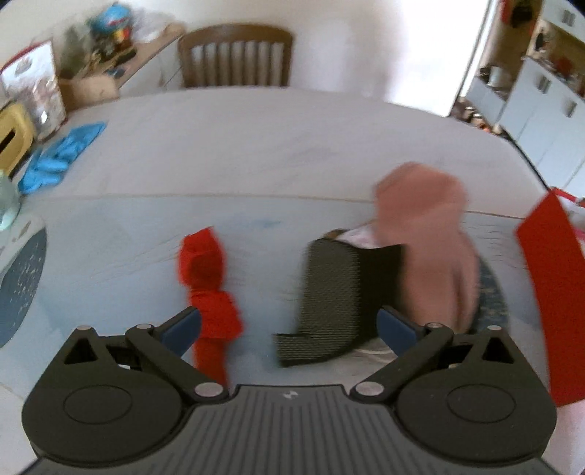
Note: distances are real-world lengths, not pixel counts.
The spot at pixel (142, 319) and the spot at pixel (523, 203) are 63.5 cm apart.
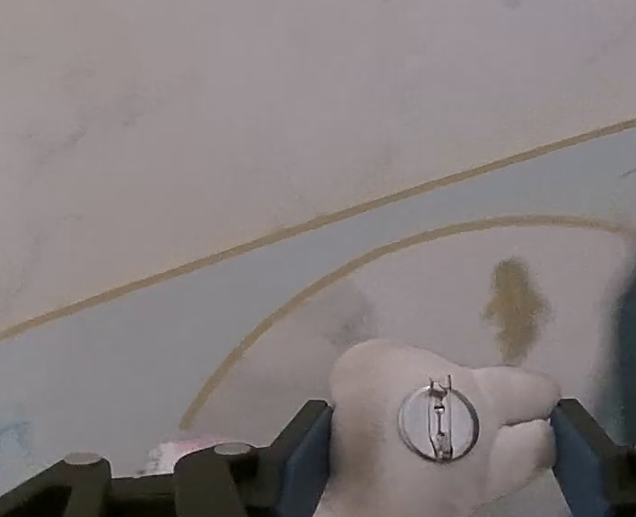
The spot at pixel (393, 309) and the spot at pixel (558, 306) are 5.6 cm apart.
